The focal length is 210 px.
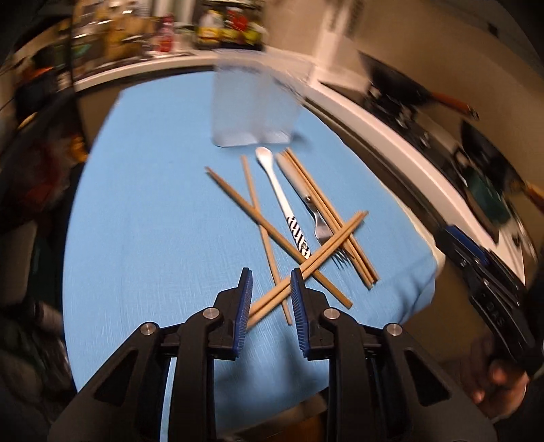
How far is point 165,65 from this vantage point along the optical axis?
23.47 inches

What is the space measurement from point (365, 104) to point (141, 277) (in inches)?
28.41

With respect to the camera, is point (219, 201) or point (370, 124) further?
point (370, 124)

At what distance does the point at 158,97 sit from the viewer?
1.384ft

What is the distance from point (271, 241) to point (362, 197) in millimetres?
180

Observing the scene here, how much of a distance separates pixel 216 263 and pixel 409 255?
261 millimetres

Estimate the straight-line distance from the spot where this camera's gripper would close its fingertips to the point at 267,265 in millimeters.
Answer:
76

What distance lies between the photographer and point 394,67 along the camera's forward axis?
694 millimetres

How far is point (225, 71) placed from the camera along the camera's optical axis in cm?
21.9

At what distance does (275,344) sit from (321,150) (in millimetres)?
336

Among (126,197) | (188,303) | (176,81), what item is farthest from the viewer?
(176,81)

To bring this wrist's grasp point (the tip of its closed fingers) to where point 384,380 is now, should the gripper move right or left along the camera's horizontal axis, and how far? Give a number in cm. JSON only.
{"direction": "right", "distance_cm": 3.5}

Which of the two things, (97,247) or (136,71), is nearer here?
(97,247)

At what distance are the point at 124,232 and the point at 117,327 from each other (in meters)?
0.106

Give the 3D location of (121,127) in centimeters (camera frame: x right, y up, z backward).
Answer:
(-31.1, 19.3, -31.5)

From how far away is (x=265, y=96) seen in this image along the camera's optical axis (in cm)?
27.2

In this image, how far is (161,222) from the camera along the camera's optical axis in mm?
210

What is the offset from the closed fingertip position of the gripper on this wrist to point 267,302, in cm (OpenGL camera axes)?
(-0.5, -3.8, -4.9)

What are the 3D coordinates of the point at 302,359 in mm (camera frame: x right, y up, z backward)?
(26, -120, -153)

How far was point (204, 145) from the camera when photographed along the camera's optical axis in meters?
0.314

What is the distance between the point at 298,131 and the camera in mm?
405

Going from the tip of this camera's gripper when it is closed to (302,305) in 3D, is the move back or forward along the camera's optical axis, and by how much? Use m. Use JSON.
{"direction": "back", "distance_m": 0.049}

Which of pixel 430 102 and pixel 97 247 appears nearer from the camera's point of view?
pixel 97 247

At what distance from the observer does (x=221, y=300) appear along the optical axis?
0.084 meters

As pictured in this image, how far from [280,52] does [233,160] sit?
1038 millimetres

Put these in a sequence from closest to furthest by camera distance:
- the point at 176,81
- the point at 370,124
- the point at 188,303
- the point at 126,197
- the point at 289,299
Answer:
the point at 188,303 < the point at 289,299 < the point at 126,197 < the point at 370,124 < the point at 176,81

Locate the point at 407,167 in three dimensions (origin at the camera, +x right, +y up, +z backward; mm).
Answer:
(280, 111, -359)
